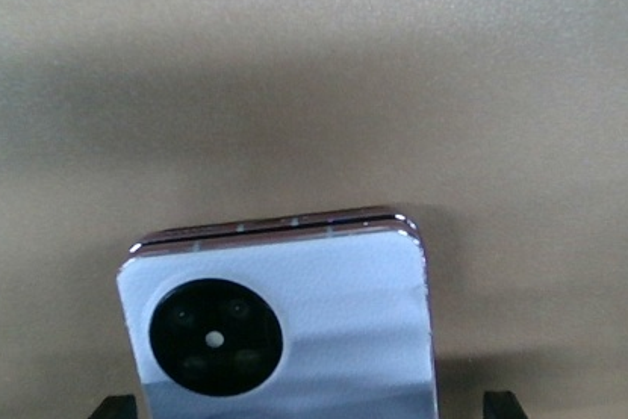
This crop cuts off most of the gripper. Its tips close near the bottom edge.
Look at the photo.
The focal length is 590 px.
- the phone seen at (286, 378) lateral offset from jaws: left by 5 mm
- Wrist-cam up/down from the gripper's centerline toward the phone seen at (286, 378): up
